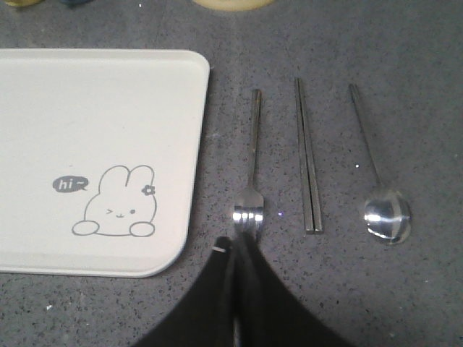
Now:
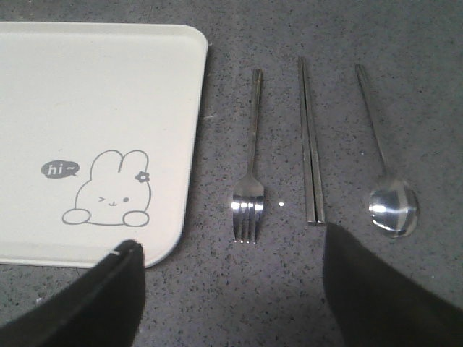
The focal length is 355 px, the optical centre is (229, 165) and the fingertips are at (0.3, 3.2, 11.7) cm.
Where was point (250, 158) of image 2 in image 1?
[250, 172]
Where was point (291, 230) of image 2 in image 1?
[290, 238]
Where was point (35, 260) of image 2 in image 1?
[46, 269]
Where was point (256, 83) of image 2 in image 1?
[255, 102]
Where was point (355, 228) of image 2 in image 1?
[351, 235]
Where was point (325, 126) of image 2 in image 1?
[321, 141]
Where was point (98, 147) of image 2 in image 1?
[106, 163]
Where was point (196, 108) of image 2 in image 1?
[199, 126]
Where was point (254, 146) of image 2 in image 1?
[254, 161]
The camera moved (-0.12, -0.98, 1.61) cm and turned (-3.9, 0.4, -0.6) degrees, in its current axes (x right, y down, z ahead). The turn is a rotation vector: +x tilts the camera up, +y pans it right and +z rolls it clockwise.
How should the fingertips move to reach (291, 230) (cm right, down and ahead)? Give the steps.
In image 1: (290, 238)
Lens distortion: small
Without the rotation = (290, 238) rotated by (3.9, -0.4, 0.6) degrees = (286, 214)
Parallax in y = 214 − 230 = -16 px
Pixels from centre = 214 − 165 = 49 px
Depth = (focal length × move down − pixels from centre × move ahead) ÷ parallax = (355 × (-0.98) − 49 × 1.61) ÷ (-16) = (-347.9 − 78.89) ÷ (-16) = -426.79 ÷ (-16) = 26.7 cm
Right of the camera = (x − centre x) × depth ÷ focal length = (291 − 229) × 26.7 ÷ 355 = 4.7 cm
Down from the camera = (y − centre y) × depth ÷ focal length = (230 − 165) × 26.7 ÷ 355 = 4.9 cm
Offset = (right, down, depth) − fingertips = (4.7, 4.9, 26.7) − (0.3, 3.2, 11.7) = (4.4, 1.7, 15.0) cm
If I closed now, would that point be between the fingertips? no
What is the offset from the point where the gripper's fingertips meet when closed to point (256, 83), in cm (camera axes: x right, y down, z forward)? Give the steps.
In image 1: (255, 102)
Lens distortion: small
Without the rotation = (255, 102) rotated by (3.9, -0.4, 0.6) degrees = (254, 77)
Parallax in y = 77 − 83 = -6 px, too small to triangulate
Estimated depth ≈ 35.1 cm
Right of the camera = (x − centre x) × depth ÷ focal length = (256 − 229) × 35.1 ÷ 355 = 2.7 cm
Down from the camera = (y − centre y) × depth ÷ focal length = (83 − 165) × 35.1 ÷ 355 = -8.1 cm
Offset = (right, down, depth) − fingertips = (2.7, -8.1, 35.1) − (0.3, 3.2, 11.7) = (2.4, -11.3, 23.4) cm
If I closed now, would that point be between the fingertips? no
